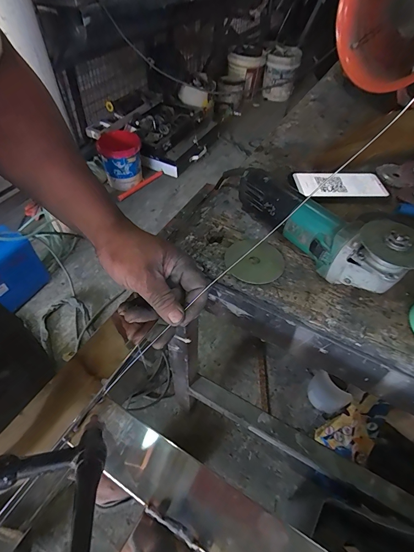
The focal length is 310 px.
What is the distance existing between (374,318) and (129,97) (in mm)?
1741

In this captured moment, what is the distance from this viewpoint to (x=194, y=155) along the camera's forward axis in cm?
169.4

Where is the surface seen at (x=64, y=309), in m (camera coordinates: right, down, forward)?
(-0.543, 0.127, 1.191)

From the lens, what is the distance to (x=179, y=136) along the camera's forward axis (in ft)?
5.77

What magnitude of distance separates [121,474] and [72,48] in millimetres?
1290

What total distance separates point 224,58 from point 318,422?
6.872ft

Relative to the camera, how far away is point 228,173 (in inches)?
20.33

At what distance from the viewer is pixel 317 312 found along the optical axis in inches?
15.39

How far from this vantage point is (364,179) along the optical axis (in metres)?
0.54

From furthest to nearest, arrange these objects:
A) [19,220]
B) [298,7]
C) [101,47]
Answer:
[298,7] → [19,220] → [101,47]

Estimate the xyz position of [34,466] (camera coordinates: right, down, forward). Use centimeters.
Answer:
(-12.3, 13.5, 22.3)

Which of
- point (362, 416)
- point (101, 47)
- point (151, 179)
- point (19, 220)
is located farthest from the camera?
point (151, 179)

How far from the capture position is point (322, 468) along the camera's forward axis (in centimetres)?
71.4

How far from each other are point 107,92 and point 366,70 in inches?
55.18

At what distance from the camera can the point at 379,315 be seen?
1.283 feet

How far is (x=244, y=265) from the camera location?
42.6 centimetres

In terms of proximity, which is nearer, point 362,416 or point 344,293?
point 344,293

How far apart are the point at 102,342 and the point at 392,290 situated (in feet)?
1.60

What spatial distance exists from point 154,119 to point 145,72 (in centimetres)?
29.1

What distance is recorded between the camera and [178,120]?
1760 mm

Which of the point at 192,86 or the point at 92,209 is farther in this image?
the point at 192,86

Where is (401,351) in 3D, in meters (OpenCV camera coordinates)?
(0.224, 0.087, 0.361)

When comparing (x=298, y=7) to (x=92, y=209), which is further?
(x=298, y=7)
